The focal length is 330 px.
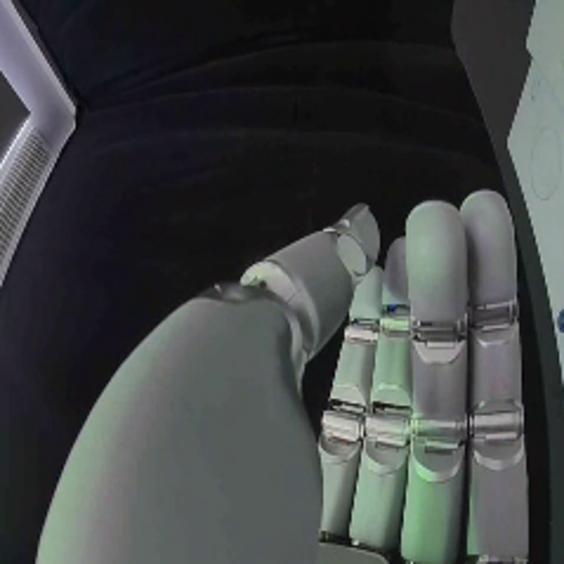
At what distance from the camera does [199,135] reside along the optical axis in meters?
0.936

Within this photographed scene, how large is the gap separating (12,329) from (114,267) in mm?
591

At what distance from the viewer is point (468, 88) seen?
0.701m

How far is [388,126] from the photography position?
28.37 inches

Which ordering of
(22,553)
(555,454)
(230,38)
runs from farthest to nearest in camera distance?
(230,38)
(22,553)
(555,454)

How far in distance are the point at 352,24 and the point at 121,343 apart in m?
0.939

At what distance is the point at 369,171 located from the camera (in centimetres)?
69.0

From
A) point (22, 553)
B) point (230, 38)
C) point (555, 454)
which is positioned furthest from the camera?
point (230, 38)

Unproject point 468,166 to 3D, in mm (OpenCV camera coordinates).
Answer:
(400, -216, 623)

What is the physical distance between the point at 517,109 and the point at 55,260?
130.4 cm

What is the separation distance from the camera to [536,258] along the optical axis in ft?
0.939

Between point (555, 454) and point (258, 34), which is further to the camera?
point (258, 34)

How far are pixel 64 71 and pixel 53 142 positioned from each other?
1.087 feet

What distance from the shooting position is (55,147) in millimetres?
1400

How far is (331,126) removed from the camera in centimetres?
77.3

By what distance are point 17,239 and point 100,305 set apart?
2.762ft

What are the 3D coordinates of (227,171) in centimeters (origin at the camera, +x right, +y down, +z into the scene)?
(-14.1, -23.6, 83.1)

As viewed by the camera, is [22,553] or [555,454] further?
[22,553]

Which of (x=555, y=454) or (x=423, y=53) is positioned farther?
(x=423, y=53)

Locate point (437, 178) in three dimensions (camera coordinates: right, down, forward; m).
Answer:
(0.328, -0.188, 0.634)

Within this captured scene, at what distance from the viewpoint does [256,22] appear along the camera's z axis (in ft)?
3.093

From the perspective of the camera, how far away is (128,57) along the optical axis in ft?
3.974

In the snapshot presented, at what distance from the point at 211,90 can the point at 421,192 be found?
2.424 feet
